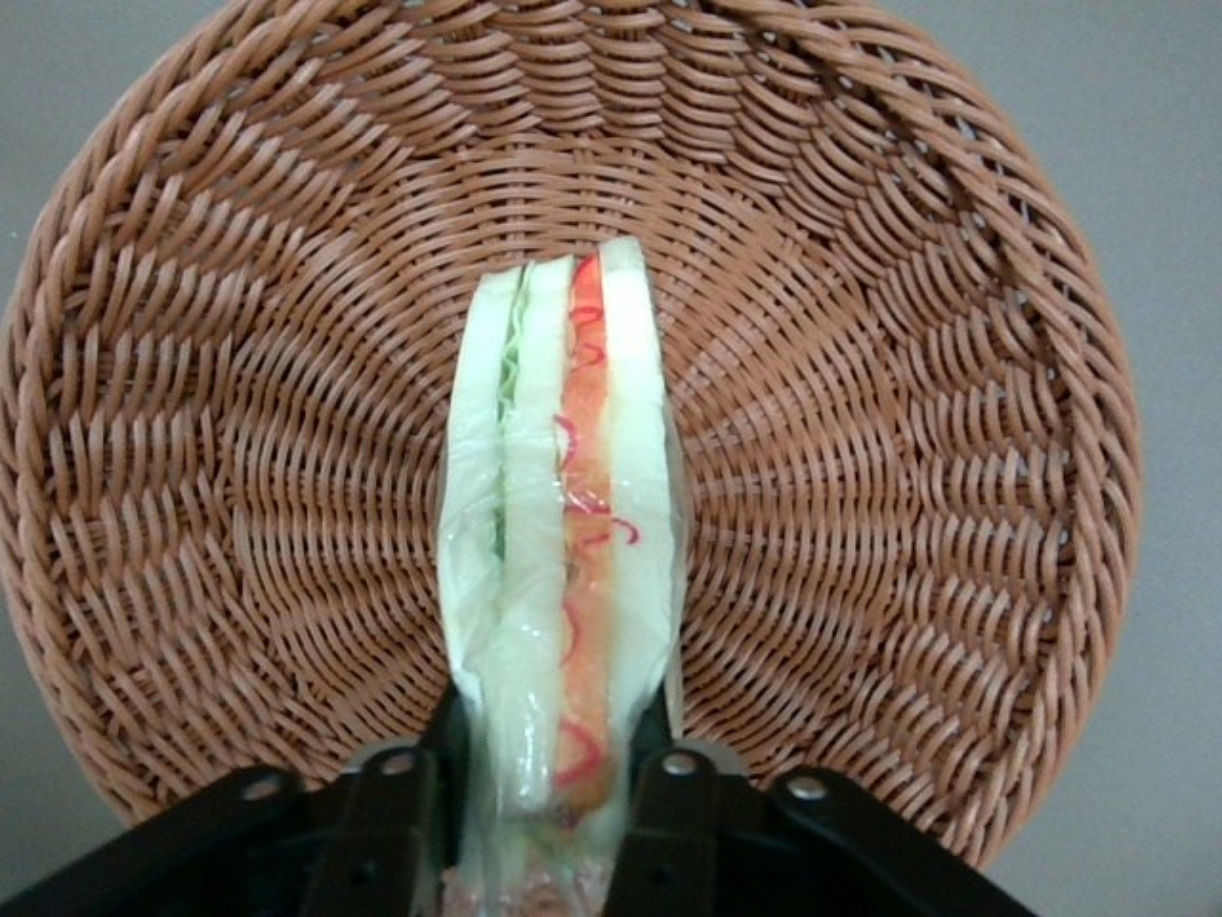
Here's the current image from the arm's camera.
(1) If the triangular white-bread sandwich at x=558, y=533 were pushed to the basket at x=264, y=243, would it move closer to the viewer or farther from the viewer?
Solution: farther
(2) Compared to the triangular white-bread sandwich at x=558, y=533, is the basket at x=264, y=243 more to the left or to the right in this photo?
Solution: left
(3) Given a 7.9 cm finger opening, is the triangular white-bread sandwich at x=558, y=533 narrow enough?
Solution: yep
